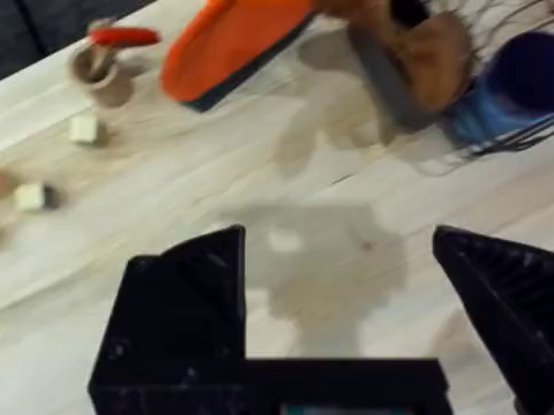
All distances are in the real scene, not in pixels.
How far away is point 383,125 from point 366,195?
3.54 inches

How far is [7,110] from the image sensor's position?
20.40 inches

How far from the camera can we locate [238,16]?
1.501 feet

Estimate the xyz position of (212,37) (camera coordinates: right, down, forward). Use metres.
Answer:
(-0.070, -0.185, 0.454)

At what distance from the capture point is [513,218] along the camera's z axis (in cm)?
50.7

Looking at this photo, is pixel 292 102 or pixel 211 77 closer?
pixel 211 77

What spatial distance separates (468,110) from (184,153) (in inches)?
12.44

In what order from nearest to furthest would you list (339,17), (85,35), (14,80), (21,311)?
1. (339,17)
2. (21,311)
3. (14,80)
4. (85,35)

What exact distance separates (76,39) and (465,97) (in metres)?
1.398

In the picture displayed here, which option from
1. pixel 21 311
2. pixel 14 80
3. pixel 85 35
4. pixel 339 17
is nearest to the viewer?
pixel 339 17

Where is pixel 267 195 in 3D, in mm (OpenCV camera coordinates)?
(-12, -14, 506)

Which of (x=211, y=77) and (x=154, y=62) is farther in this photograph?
(x=154, y=62)

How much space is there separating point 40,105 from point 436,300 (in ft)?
1.768

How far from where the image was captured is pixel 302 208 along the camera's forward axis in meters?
0.504

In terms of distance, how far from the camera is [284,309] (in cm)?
48.5

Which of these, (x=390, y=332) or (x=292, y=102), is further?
(x=292, y=102)

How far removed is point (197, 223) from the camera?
0.499 m

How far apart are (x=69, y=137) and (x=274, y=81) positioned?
0.876 ft

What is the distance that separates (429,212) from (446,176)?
0.156ft

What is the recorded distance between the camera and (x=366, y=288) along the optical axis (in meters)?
0.490

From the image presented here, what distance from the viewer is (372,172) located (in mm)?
512

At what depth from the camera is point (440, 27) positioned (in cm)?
31.9

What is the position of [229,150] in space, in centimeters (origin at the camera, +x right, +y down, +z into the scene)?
(-5.9, -7.0, 51.4)
